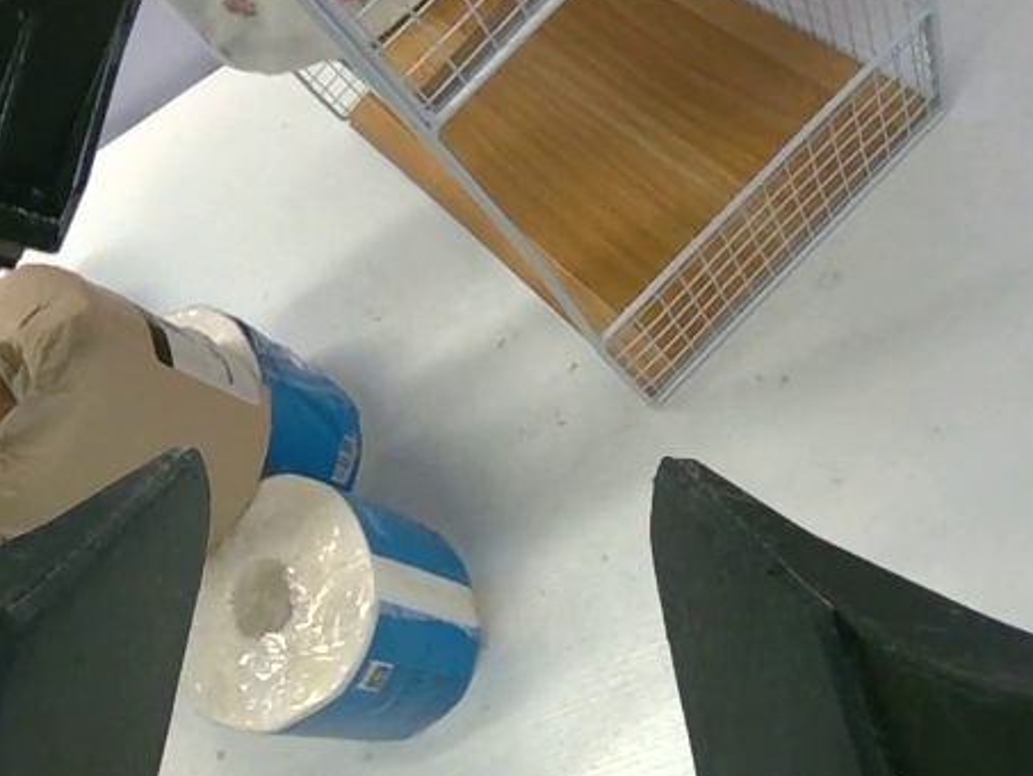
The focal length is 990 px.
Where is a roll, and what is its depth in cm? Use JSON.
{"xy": [336, 624], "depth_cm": 40.5}
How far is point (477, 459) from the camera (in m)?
0.522
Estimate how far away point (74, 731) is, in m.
0.095
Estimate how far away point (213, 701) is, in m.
0.421
